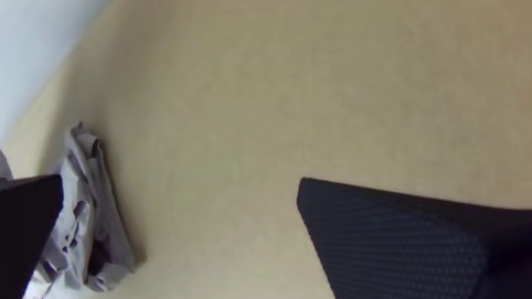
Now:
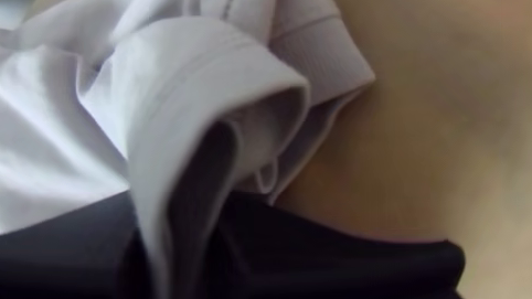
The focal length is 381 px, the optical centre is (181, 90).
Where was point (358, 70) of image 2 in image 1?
out of view
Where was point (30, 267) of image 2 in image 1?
on the gripper
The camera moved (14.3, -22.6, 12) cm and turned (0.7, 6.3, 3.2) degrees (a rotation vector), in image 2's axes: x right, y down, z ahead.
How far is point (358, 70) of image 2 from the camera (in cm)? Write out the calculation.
Same point in image 1: out of view, so can't triangulate
Depth ≈ 9.3 cm
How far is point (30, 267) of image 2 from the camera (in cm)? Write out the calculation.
Same point in image 1: it moves with the camera, so can't triangulate
Depth ≈ 3.6 cm
